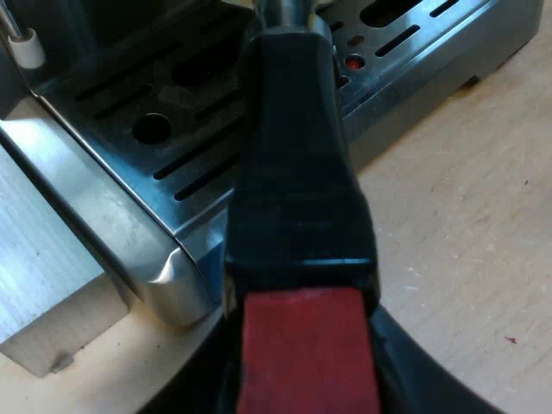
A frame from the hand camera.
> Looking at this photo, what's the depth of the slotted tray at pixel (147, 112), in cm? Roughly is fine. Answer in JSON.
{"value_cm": 26}
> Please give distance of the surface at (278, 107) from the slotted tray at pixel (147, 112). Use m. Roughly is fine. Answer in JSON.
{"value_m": 0.17}
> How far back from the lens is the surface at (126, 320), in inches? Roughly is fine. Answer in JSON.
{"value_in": 11}
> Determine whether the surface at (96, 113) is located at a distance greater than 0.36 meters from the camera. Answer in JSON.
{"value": false}
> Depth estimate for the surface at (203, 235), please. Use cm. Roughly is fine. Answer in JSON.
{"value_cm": 23}
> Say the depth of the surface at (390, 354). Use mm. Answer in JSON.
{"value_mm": 88}
